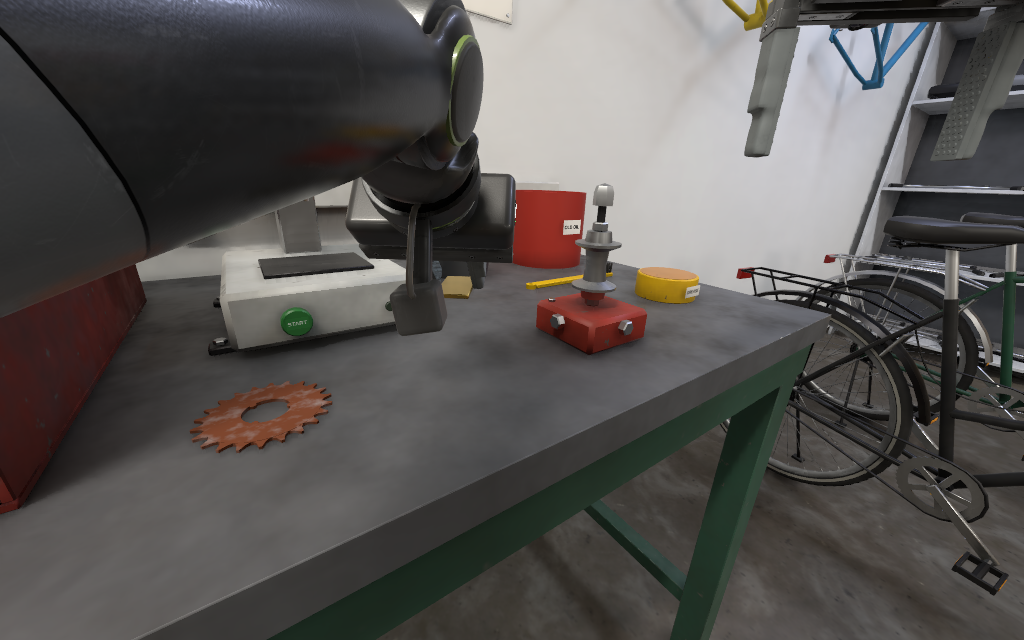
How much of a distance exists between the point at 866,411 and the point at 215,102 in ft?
8.507

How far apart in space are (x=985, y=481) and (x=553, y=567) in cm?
117.9

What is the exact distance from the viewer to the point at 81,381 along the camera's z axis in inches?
12.18

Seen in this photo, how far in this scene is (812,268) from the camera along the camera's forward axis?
2.501 m

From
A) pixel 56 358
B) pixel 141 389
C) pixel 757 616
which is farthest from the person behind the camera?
pixel 757 616

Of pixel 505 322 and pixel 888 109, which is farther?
pixel 888 109

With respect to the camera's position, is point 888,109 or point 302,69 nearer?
point 302,69

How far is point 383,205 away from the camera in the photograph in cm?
21.4

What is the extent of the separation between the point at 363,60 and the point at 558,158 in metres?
1.049

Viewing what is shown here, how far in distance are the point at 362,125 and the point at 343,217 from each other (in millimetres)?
770

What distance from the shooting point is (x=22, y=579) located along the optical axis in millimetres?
177

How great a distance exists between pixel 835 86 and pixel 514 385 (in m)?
2.550

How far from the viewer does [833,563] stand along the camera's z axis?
115.1 centimetres

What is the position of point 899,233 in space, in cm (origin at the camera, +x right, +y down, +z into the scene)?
(105.8, -23.6, 103.2)

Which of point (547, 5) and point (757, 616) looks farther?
point (757, 616)

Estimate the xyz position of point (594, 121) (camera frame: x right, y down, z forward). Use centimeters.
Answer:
(23.8, -57.3, 109.1)

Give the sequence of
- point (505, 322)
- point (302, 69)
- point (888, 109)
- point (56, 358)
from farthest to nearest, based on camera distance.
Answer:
point (888, 109) > point (505, 322) > point (56, 358) > point (302, 69)

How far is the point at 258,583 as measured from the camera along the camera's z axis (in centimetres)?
17.9

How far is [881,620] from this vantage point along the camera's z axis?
100.3 cm

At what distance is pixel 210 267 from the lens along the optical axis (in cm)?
68.8

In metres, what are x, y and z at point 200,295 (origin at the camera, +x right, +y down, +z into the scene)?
(-0.479, -0.038, 0.581)

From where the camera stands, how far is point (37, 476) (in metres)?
0.232

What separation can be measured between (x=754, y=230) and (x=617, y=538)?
1617mm
